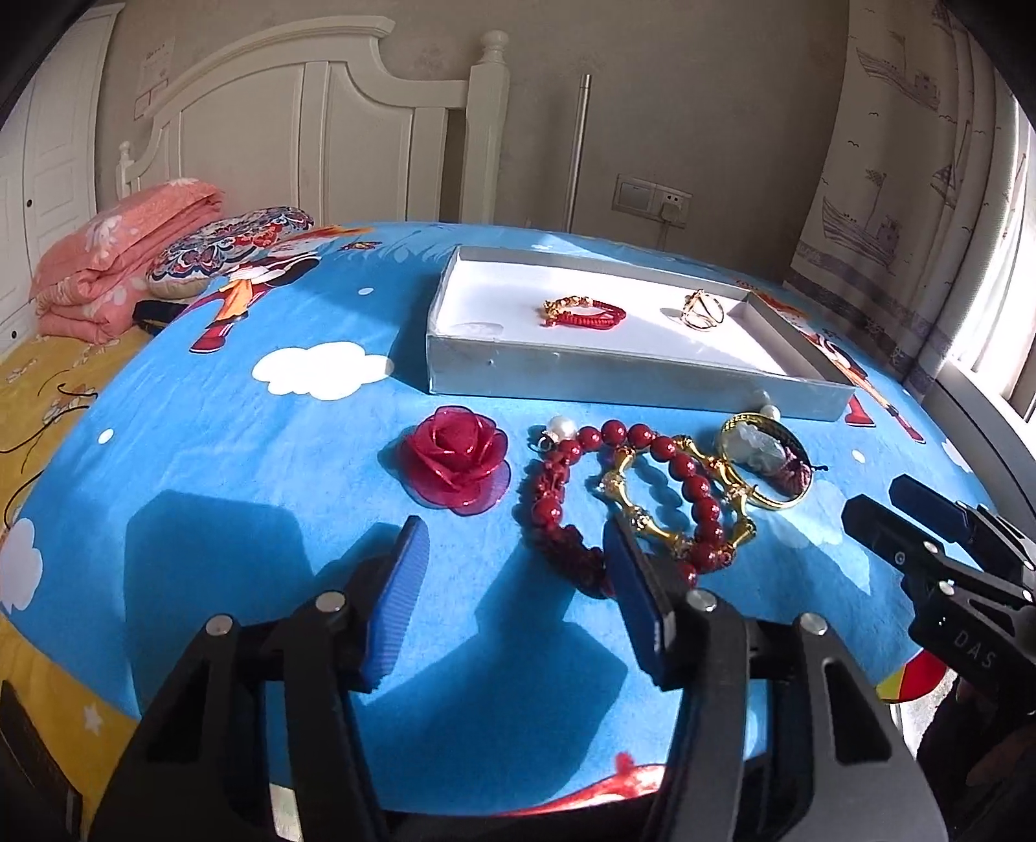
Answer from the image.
Say which is nearer to the lens: the white wooden headboard or the red rose brooch.
=> The red rose brooch
Is the red rose brooch's width under 2 centimetres?
=> No
